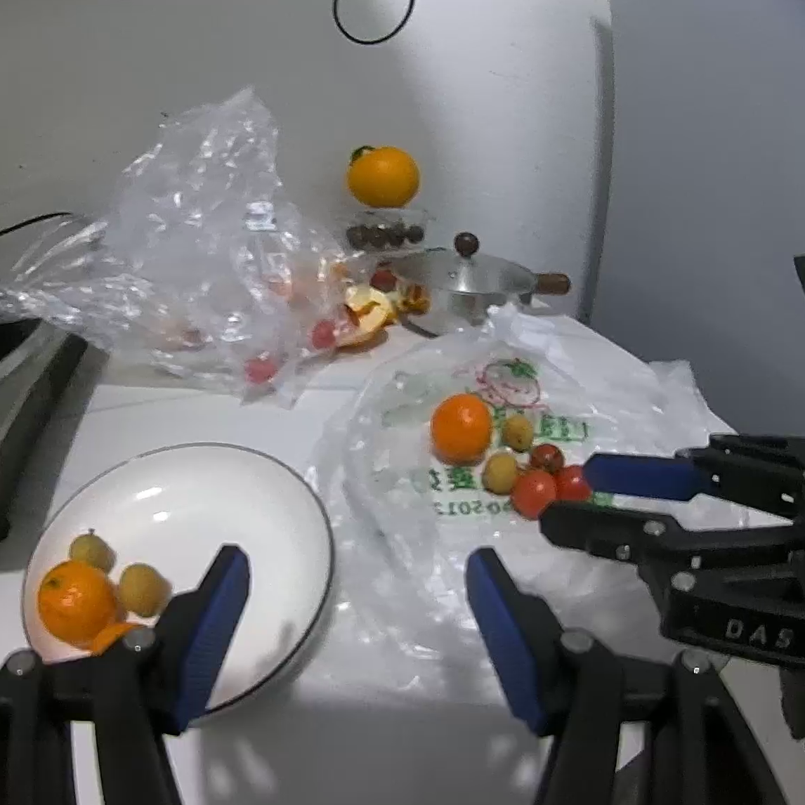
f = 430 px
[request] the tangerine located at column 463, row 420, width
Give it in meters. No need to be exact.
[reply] 0.04 meters
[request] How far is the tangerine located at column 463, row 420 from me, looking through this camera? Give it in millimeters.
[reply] 272 millimeters
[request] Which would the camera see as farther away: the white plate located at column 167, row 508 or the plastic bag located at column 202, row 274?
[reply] the plastic bag
